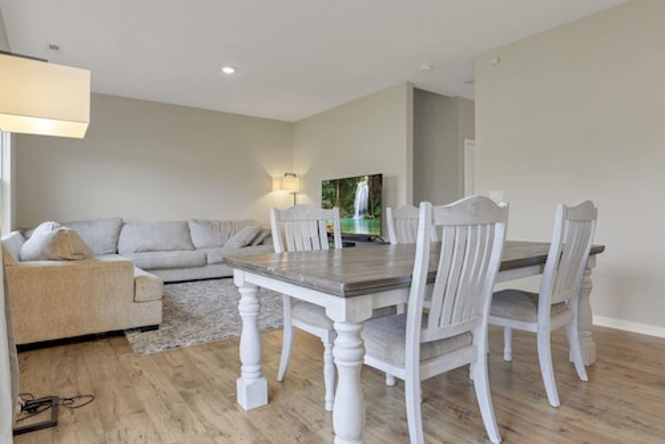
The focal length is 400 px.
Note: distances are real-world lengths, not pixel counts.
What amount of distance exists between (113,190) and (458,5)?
4.96 meters

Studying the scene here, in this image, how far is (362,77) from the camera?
4724mm

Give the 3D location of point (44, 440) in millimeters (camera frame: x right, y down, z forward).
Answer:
(-1148, 879, 1747)

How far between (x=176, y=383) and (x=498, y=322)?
5.67ft

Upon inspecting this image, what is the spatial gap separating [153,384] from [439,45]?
11.7 feet

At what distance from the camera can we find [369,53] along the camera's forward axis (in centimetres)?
402

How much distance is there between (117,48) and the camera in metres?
4.03

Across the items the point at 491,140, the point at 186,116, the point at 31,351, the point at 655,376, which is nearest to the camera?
the point at 655,376

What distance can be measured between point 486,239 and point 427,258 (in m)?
0.32

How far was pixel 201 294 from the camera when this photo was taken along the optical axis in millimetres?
4533

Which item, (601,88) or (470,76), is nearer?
(601,88)

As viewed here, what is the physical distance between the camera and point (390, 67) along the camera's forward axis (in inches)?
171

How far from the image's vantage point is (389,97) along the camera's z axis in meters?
5.05

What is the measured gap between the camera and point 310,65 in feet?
14.4

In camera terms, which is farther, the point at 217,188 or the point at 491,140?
the point at 217,188

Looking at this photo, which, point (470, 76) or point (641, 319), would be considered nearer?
point (641, 319)

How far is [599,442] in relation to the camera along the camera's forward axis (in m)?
1.54

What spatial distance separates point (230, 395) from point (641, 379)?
86.2 inches

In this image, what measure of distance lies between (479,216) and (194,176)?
18.3 ft

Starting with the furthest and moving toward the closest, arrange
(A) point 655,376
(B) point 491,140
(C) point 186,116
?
(C) point 186,116 → (B) point 491,140 → (A) point 655,376

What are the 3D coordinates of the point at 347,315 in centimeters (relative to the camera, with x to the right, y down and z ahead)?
(5, 29, 124)

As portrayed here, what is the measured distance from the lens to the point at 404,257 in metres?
1.90

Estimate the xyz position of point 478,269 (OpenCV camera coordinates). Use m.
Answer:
(0.55, 0.18, 1.49)
